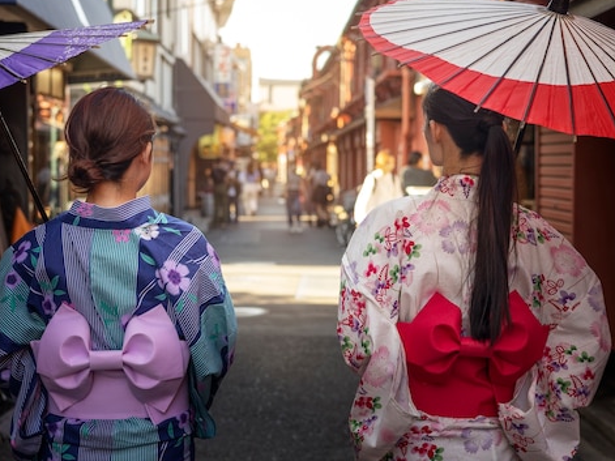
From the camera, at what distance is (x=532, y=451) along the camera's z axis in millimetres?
2995

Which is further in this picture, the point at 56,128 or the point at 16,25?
the point at 56,128

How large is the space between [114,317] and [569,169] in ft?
19.4

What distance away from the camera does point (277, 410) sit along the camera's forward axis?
7167 mm

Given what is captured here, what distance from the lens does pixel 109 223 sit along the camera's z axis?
2794 millimetres

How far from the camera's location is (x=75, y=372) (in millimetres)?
2704

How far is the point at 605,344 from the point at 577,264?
264mm

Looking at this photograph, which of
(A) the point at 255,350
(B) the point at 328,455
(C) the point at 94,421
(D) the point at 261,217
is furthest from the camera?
(D) the point at 261,217

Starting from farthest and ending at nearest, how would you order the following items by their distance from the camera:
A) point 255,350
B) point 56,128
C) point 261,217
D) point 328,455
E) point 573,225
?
point 261,217
point 56,128
point 255,350
point 573,225
point 328,455

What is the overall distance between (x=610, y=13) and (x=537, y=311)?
4.18 meters

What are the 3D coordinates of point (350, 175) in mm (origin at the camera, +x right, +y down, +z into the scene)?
(1730, -2204, 39994)

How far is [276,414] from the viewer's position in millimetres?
7057

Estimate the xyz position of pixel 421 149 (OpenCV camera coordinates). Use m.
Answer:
(2.53, -1.80, 22.18)

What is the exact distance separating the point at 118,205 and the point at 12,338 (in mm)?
506

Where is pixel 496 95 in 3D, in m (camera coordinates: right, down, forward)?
(0.52, -0.37, 2.77)

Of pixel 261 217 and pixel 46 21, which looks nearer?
pixel 46 21

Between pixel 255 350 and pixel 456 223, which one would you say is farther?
pixel 255 350

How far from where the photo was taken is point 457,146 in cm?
305

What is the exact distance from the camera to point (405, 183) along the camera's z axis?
476 inches

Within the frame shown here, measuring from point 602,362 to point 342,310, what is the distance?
83 cm

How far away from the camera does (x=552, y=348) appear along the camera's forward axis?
3.08 metres

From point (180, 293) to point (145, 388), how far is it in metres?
0.28

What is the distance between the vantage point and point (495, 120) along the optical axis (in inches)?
118
